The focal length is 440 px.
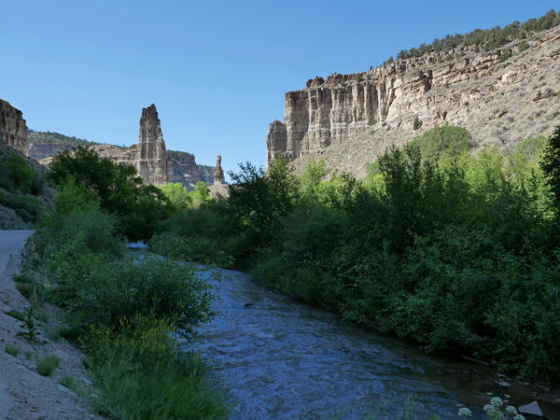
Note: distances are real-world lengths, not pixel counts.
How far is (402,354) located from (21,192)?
3980 cm

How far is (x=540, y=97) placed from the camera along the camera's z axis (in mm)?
40469

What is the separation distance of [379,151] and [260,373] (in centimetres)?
5723

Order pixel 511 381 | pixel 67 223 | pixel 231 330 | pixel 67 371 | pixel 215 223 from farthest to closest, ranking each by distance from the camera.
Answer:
pixel 215 223, pixel 67 223, pixel 231 330, pixel 511 381, pixel 67 371

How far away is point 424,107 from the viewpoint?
235 ft

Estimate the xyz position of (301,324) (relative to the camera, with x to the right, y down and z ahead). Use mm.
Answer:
(565, 3075, 11797)

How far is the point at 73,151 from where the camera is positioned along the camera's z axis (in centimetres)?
3678

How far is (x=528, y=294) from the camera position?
8.27 m

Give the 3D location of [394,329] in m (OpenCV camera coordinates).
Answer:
(2.83, 2.95, 10.86)

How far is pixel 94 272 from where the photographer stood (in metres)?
8.55

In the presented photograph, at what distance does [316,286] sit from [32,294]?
328 inches

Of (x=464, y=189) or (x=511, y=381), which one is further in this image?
(x=464, y=189)

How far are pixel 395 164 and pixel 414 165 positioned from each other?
66 centimetres

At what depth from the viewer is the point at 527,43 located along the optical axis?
203 ft

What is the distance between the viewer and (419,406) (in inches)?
261

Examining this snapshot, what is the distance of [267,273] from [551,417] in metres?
12.9

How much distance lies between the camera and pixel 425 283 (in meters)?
10.6

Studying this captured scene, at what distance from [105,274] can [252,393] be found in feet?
11.4

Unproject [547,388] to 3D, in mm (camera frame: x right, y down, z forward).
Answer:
(4394, 2937, 7207)

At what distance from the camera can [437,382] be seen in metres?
7.73

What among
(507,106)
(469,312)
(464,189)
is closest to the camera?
(469,312)

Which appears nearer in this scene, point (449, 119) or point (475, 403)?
point (475, 403)
